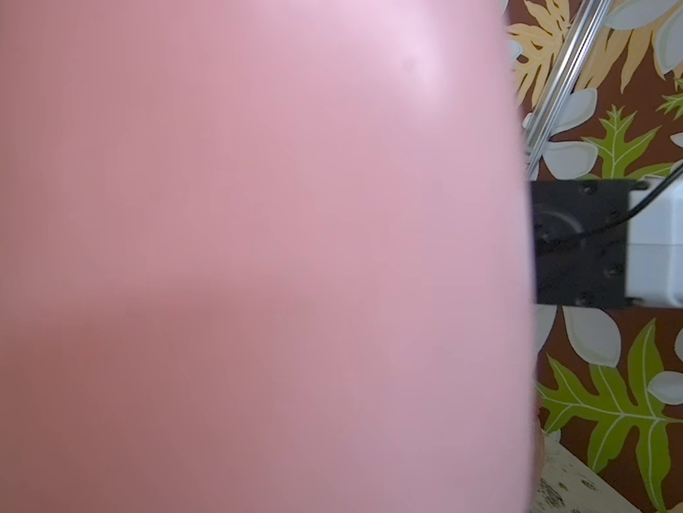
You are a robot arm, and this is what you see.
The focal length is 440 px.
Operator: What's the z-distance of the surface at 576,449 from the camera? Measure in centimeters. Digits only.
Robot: 83.5
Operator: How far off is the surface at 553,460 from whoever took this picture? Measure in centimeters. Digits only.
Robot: 72.8
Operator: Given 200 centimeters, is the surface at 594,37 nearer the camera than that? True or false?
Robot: true
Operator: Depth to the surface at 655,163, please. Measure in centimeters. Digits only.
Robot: 79.6
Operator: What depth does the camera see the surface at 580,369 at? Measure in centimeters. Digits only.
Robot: 84.5
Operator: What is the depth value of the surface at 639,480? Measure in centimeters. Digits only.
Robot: 77.0
